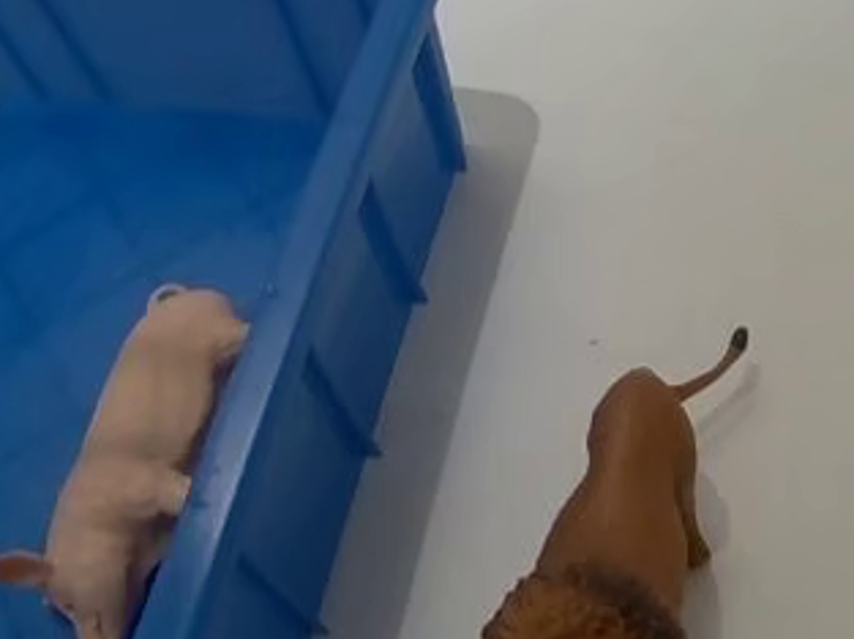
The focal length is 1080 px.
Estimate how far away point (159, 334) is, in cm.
25.2
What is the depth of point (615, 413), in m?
0.214
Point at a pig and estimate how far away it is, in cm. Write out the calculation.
Position in the image: (126, 490)
Opposite edges: (53, 607), (234, 308)
Apparent span = sqrt((234 - 53)^2 + (607 - 308)^2) = 350 px
Real span ≈ 7.9 cm
Distance = focal length * real span / apparent span = 1080 * 7.9 / 350 = 24.4 cm
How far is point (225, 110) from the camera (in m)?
0.327
